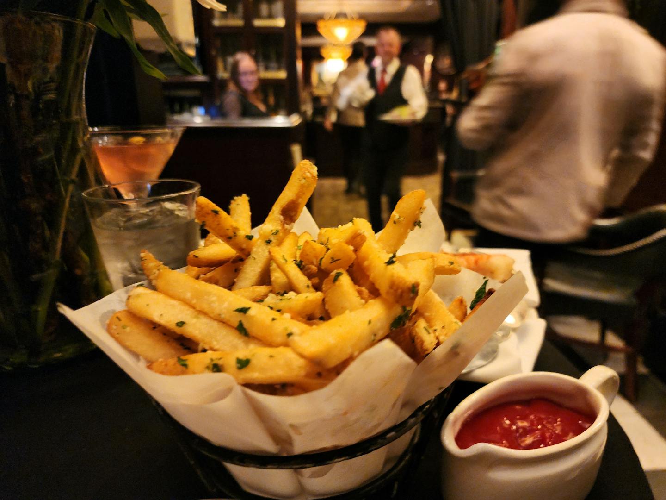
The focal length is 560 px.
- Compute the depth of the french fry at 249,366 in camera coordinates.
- 28.5 centimetres.
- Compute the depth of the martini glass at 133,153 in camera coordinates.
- 55.4 centimetres.
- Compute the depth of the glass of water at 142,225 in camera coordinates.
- 43.2 centimetres.
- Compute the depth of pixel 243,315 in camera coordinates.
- 30.9 centimetres.
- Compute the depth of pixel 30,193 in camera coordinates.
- 39.5 centimetres.
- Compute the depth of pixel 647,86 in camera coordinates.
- 80.0 centimetres.
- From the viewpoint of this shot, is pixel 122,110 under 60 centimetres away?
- No.
